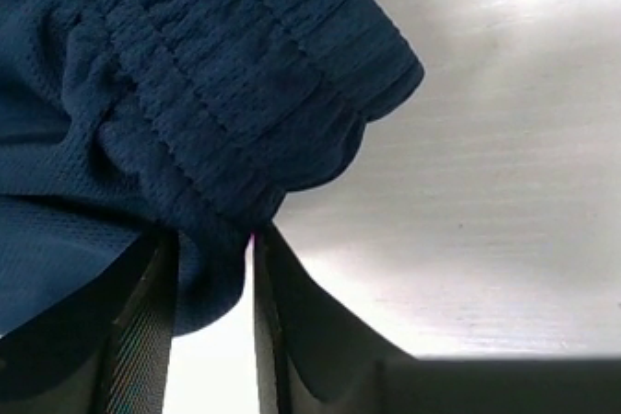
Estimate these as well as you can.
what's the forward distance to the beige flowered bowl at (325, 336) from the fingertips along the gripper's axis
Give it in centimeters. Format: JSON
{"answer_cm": null}
depth of the gathered waistband at (207, 11)
Give it in centimeters. Format: JSON
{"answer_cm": 14}
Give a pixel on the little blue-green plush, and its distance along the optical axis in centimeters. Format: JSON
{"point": null, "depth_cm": null}
